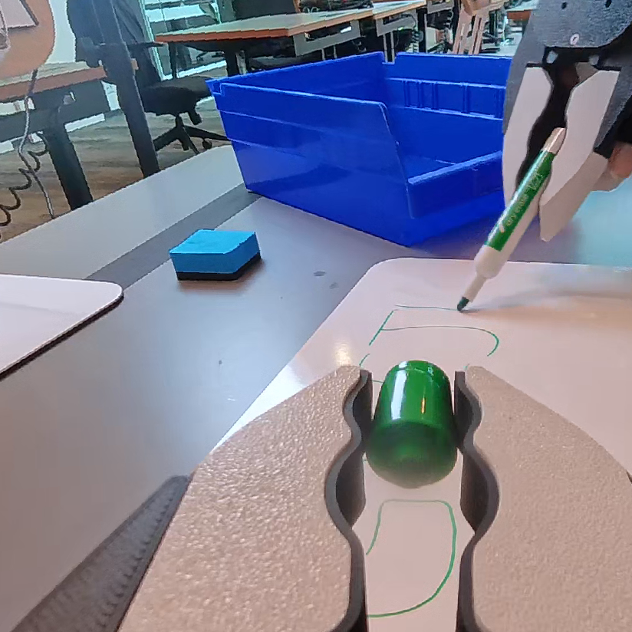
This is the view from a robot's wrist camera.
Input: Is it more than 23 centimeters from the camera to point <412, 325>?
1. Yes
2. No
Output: 1. Yes
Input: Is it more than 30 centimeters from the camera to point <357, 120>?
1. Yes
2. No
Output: 1. Yes
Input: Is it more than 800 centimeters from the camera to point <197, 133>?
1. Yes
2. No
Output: 2. No
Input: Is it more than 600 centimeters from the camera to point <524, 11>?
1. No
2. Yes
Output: 1. No
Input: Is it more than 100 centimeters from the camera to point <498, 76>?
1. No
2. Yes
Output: 1. No
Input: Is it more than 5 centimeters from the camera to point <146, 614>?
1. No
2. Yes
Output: 2. Yes
